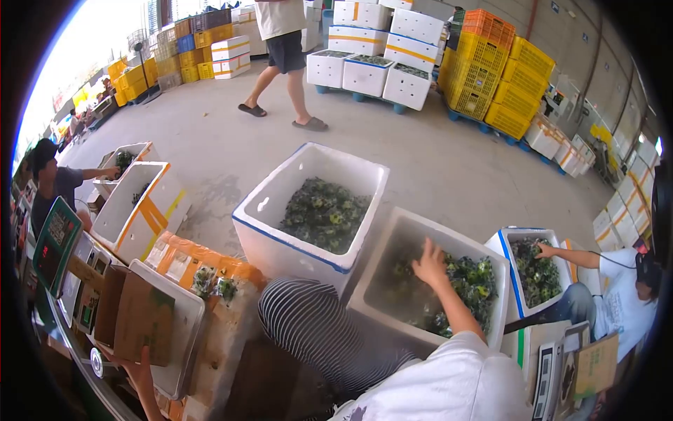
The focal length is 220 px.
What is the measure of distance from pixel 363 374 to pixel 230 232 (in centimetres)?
80.6

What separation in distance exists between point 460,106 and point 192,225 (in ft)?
7.421

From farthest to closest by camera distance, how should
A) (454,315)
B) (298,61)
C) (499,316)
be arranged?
1. (298,61)
2. (499,316)
3. (454,315)

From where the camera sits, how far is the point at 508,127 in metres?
1.501

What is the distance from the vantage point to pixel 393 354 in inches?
15.99

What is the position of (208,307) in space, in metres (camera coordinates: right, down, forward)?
(-0.334, 0.244, 0.431)

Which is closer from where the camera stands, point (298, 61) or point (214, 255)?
point (214, 255)

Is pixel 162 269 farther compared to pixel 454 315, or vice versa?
pixel 162 269

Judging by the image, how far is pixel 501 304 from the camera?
0.480 metres

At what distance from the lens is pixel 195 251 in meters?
0.528

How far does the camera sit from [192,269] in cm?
48.6

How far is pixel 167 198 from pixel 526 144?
123.28 inches

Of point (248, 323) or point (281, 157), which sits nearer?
point (248, 323)

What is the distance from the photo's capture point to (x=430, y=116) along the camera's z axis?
176.4 cm

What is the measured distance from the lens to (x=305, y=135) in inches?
56.71

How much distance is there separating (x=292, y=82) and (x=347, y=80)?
600mm

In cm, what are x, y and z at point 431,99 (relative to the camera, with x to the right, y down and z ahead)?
(97.6, -119.4, 193.6)

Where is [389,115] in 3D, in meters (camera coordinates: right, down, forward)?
(0.414, -0.810, 1.663)

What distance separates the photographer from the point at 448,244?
0.662 meters

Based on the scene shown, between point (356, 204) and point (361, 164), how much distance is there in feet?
0.562

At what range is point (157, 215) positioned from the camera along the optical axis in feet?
2.226

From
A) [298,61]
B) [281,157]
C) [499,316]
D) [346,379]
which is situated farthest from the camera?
[281,157]

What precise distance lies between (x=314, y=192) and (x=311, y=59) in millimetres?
1316
